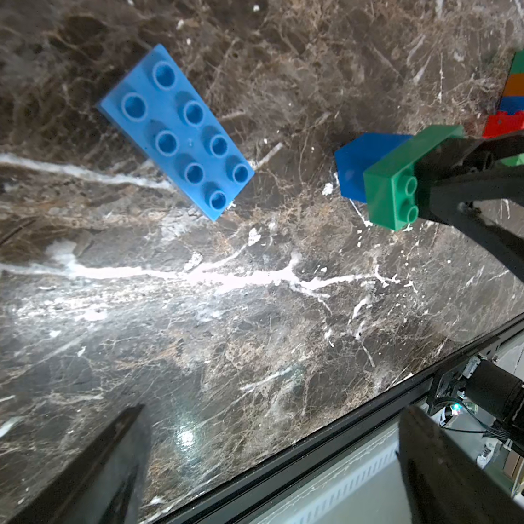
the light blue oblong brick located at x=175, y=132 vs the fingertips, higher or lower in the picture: higher
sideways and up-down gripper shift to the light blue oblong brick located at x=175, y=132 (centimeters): left: 4.0, up: 7.0
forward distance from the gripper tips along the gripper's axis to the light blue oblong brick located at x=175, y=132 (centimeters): 7.2
